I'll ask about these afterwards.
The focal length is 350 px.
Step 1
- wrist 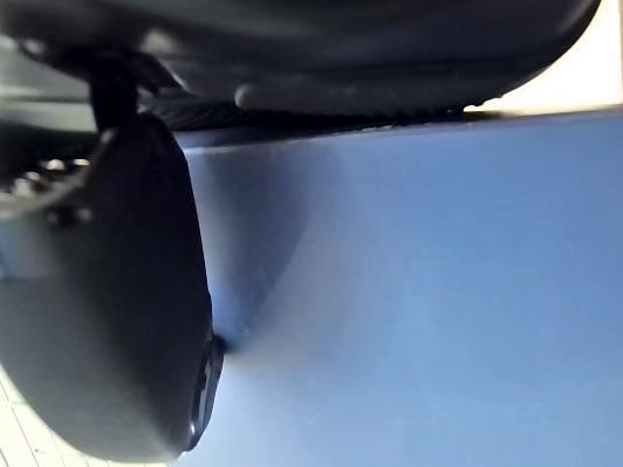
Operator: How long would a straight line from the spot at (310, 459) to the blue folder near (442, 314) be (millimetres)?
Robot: 72
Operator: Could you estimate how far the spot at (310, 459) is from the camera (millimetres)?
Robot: 117
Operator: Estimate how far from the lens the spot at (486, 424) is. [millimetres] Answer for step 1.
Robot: 95
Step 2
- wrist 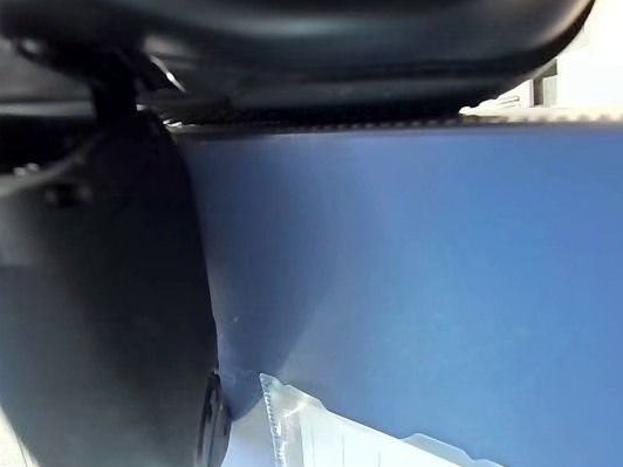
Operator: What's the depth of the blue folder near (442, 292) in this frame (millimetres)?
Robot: 70
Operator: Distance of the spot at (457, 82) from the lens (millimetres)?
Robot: 58
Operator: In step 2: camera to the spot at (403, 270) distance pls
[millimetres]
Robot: 70
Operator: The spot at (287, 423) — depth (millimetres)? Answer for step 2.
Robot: 97
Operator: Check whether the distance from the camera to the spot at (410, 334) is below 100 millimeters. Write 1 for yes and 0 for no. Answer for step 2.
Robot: 1
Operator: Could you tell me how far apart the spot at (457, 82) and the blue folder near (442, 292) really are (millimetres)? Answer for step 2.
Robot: 38
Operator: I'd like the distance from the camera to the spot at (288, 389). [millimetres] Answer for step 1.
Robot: 103
